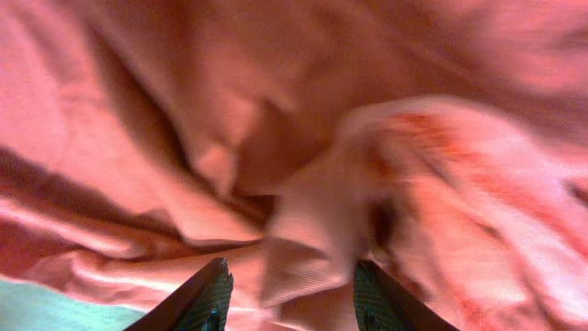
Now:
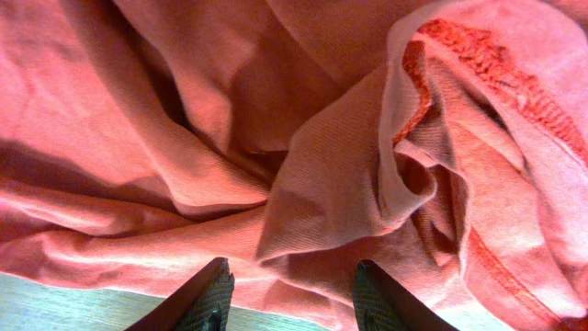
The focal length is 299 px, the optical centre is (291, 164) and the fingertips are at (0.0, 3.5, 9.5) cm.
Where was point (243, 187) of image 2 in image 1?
[239, 226]
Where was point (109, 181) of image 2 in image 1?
[129, 211]
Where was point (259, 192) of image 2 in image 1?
[253, 232]
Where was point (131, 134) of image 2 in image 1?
[149, 174]
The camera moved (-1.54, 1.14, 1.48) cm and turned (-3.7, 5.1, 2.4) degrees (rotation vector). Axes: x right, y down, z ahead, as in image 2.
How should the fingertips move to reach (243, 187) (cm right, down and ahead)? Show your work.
Same point in image 1: (239, 226)
Lens distortion: small
With the camera's turn undone = (239, 226) rotated by (3.7, -5.1, -2.4) degrees = (214, 210)
Disparity in x = 214 - 243 = -29 px
Pixels from centre = 214 - 291 = -77 px
Depth = (focal length × move right - pixels from centre × move ahead) / disparity = (299 × (-1.54) - (-77) × 1.48) / (-29) = (-460.46 - (-113.96)) / (-29) = -346.5 / (-29) = 11.9 cm
Right of the camera = (x - centre x) × depth / focal length = (243 - 291) × 11.9 / 299 = -1.9 cm
Down from the camera = (y - centre y) × depth / focal length = (187 - 164) × 11.9 / 299 = 0.9 cm
From the fingertips = (right, down, depth) - fingertips = (-1.9, 0.9, 11.9) - (0.0, 3.5, 9.5) = (-1.9, -2.6, 2.4) cm
Between the fingers? no
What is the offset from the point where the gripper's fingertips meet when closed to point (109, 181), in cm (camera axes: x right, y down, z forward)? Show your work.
Same point in image 1: (129, 211)
Lens distortion: small
With the camera's turn undone = (129, 211) rotated by (3.7, -5.1, -2.4) degrees = (96, 201)
Disparity in y = 201 - 181 = 20 px
Pixels from centre = 201 - 164 = 37 px
Depth = (focal length × move down - pixels from centre × move ahead) / disparity = (299 × 1.14 - 37 × 1.48) / 20 = (340.86 - 54.76) / 20 = 286.1 / 20 = 14.3 cm
Right of the camera = (x - centre x) × depth / focal length = (109 - 291) × 14.3 / 299 = -8.7 cm
Down from the camera = (y - centre y) × depth / focal length = (181 - 164) × 14.3 / 299 = 0.8 cm
From the fingertips = (right, down, depth) - fingertips = (-8.7, 0.8, 14.3) - (0.0, 3.5, 9.5) = (-8.7, -2.7, 4.8) cm
Between the fingers? no
